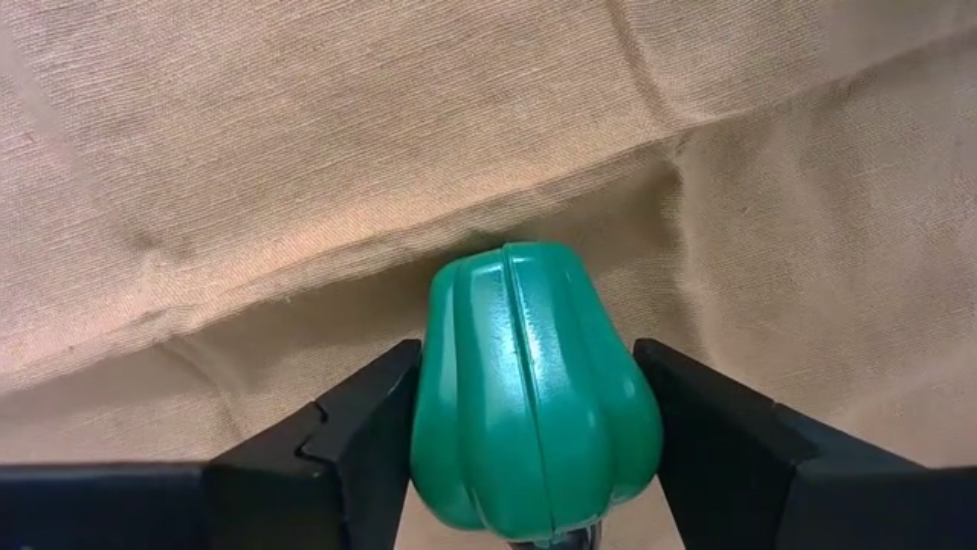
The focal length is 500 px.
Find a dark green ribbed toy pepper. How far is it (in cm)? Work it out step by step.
Location: (538, 442)
Endpoints: (421, 378), (657, 408)
Size in pixels = √((657 - 421)² + (408 - 378)²) = 238 px
Real size ≈ 4.2 cm
Distance = focal length × real size / size in pixels = 500 × 4.2 / 238 = 8.8 cm
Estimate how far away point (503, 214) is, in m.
0.106
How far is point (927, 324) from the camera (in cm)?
11.7
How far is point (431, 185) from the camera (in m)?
0.107
